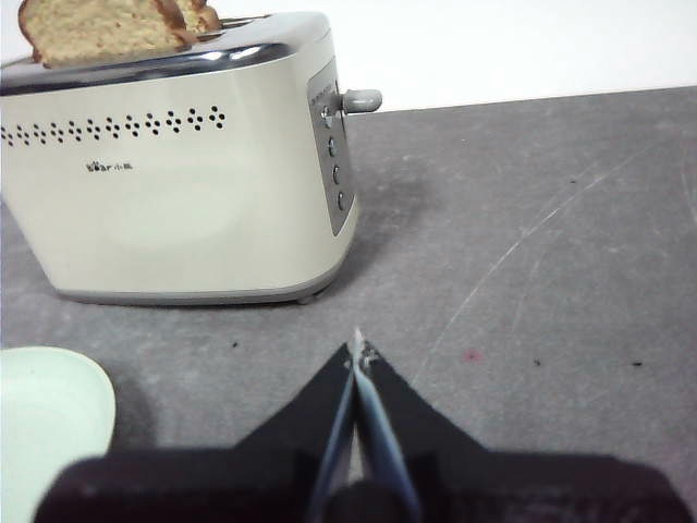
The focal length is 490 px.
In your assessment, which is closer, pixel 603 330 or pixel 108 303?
pixel 603 330

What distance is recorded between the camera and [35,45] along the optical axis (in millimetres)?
307

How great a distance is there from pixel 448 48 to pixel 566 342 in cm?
49.3

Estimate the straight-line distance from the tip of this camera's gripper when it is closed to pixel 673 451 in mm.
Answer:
191

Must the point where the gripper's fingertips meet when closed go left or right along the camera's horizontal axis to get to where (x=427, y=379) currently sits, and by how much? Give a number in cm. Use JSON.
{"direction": "right", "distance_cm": 4.2}

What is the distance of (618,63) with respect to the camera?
64.8 centimetres

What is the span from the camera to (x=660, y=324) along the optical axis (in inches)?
11.91

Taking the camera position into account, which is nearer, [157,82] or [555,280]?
[157,82]

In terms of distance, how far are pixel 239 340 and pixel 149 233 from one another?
0.10 meters

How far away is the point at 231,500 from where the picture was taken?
0.05m

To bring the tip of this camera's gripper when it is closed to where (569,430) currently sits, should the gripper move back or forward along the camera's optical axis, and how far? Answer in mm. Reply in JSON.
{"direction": "forward", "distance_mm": 116}

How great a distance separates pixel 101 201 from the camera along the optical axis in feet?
1.07

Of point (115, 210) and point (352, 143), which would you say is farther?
point (352, 143)

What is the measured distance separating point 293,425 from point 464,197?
1.375ft

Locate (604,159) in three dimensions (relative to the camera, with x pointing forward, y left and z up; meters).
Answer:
(0.508, -0.255, 0.103)

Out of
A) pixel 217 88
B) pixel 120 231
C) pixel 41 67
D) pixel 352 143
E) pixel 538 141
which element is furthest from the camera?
pixel 352 143

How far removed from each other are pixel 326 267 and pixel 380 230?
0.352 ft

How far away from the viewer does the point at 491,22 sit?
0.64 m

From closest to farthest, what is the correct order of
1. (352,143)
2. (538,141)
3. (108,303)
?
(108,303) < (538,141) < (352,143)

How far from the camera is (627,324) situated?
30.6 centimetres

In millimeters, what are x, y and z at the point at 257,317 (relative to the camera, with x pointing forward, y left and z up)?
(363, 74, -43)

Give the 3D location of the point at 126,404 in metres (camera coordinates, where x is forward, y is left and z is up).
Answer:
(0.307, 0.143, -0.090)

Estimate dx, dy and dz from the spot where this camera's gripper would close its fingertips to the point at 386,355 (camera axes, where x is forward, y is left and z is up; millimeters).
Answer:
(178, -18, -35)

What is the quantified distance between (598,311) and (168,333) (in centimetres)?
29.8

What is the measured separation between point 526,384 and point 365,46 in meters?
0.54

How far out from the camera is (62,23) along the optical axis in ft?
0.98

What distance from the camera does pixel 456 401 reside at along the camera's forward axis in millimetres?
274
